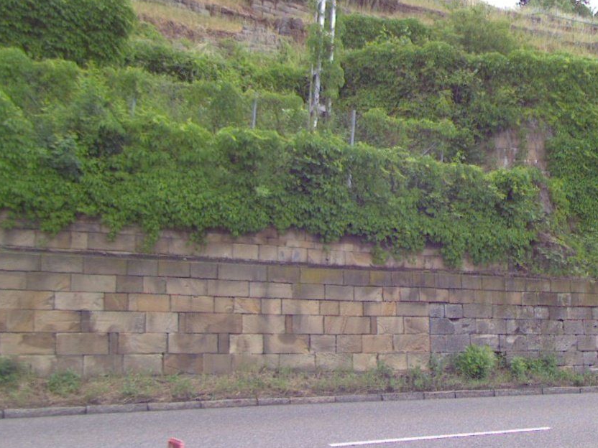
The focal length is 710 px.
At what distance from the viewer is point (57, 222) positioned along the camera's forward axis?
10899 millimetres

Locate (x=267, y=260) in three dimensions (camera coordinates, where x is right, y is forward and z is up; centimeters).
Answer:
(-48, 1161, -59)

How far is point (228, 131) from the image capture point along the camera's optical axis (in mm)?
11618

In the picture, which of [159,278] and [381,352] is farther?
[381,352]

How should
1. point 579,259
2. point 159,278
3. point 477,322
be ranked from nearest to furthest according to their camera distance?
point 159,278 → point 477,322 → point 579,259

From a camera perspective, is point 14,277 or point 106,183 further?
point 106,183

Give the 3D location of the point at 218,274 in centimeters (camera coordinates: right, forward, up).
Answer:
(-122, 1125, -77)

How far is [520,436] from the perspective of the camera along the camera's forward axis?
24.9ft

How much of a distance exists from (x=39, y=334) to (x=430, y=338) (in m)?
6.33

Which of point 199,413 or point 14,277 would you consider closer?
point 199,413

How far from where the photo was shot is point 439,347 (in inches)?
485

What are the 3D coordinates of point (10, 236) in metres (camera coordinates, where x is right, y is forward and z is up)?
(-4.00, 10.63, -0.21)

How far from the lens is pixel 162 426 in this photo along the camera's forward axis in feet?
27.2

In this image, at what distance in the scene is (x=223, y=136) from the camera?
11.5 metres

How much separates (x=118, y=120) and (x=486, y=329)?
7197 mm

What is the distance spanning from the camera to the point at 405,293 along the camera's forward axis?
12402 mm

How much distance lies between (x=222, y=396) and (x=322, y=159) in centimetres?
428

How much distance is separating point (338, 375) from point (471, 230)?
412 cm

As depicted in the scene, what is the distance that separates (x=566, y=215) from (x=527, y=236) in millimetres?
2406

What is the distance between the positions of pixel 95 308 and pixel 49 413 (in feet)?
5.97

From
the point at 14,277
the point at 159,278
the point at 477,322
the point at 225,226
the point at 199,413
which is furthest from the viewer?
the point at 477,322

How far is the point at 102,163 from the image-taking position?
36.8 ft

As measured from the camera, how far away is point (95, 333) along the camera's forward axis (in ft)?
34.2
